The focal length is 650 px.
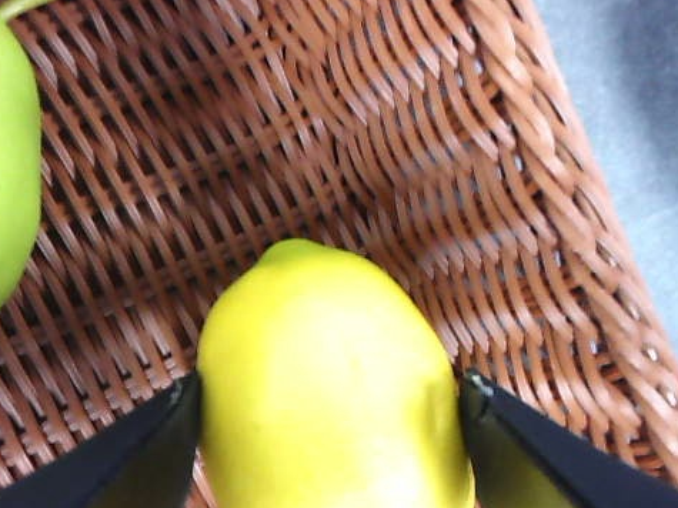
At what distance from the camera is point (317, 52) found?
17.0 centimetres

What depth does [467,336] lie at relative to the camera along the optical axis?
0.555 feet

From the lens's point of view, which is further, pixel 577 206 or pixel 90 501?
pixel 577 206

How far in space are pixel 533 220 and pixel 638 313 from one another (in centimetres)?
3.0

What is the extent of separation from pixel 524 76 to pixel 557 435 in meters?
0.07

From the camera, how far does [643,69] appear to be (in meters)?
0.21

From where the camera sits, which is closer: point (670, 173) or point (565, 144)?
point (565, 144)

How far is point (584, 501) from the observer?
0.269 feet

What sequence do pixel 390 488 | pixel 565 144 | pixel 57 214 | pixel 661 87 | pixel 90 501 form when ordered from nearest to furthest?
pixel 90 501
pixel 390 488
pixel 565 144
pixel 57 214
pixel 661 87

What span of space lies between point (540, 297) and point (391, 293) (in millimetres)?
41

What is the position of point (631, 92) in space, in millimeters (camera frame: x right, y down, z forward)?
(95, -53, 213)

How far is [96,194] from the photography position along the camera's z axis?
0.16 metres

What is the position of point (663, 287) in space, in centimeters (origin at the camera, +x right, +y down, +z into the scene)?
(10.7, 1.1, 21.7)

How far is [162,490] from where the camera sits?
0.333 feet

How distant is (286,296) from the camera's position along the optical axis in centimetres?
12.1

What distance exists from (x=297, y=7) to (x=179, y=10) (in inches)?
1.22

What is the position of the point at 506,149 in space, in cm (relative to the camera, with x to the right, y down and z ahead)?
(3.6, -2.3, 14.2)

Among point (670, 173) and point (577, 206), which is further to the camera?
point (670, 173)

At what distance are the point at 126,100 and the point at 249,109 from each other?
0.102 feet

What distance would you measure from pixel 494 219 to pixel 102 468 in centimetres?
9.9

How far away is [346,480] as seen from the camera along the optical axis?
10.8 centimetres

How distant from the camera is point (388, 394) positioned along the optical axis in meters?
0.11

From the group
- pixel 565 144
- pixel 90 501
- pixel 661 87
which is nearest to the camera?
pixel 90 501
